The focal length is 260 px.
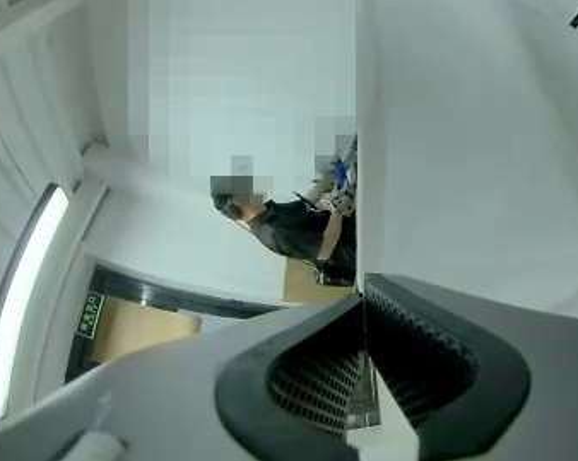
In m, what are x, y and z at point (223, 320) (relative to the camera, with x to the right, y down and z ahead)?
(-0.596, 0.807, 2.431)

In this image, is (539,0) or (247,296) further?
(247,296)

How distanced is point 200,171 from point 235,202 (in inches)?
38.31

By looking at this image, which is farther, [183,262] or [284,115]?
[183,262]

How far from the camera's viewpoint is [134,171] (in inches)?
85.00

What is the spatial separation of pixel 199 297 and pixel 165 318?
343 millimetres

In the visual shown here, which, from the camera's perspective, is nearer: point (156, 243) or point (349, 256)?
point (349, 256)

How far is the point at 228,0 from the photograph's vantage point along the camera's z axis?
0.948m

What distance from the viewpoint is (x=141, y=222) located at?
7.276 feet

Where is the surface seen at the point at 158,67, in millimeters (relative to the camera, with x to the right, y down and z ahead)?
(-851, -911, 1348)

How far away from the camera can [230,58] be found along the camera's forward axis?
1.239 m

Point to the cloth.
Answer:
(529,101)

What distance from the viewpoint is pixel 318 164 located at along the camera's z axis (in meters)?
1.904

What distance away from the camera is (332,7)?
0.895 meters

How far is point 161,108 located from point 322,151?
1165mm

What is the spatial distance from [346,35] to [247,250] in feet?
6.068

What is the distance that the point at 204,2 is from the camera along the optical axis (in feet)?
3.179

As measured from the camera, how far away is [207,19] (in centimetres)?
104.9
